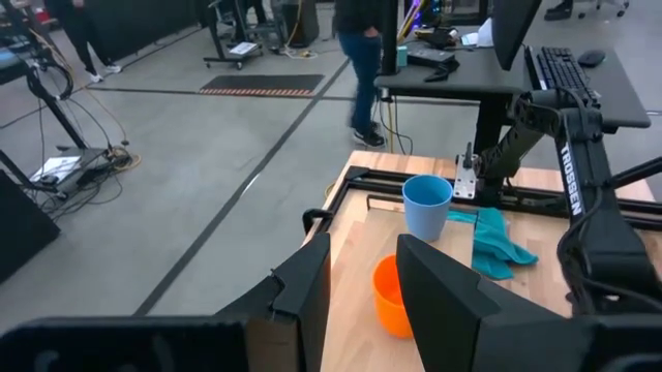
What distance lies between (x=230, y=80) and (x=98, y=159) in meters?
1.858

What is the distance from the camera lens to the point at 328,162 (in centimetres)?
256.2

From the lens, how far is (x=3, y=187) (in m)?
1.944

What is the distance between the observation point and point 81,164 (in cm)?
269.8

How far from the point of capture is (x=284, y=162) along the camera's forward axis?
2.634m

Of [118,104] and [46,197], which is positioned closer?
[46,197]

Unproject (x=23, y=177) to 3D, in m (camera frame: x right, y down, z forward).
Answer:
(-2.330, -0.093, 2.484)

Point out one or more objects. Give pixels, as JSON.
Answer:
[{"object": "person", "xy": [361, 62]}]

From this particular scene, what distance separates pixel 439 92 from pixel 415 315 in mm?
1106

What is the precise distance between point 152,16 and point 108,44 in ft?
2.645

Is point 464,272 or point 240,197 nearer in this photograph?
point 464,272

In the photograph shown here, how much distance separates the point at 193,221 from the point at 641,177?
2.215m

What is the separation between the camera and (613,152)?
2.185 m

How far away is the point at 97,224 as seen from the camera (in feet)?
7.625

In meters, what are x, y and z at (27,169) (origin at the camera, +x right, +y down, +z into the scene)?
(-2.634, -0.169, 2.845)

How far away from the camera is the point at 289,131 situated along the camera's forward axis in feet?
9.881

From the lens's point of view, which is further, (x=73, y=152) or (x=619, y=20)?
(x=619, y=20)

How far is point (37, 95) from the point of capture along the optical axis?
8.298 ft
